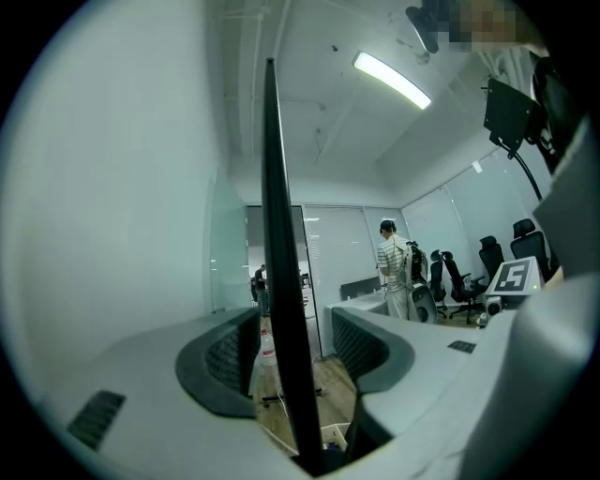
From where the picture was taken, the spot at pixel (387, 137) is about 2.17 m away.
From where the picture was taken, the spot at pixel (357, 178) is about 2.57 m away.
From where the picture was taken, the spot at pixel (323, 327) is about 1.73 m away.
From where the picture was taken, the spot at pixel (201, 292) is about 0.81 m away.
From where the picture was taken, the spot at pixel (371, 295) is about 1.87 m away.
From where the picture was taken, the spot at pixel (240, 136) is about 1.74 m away.
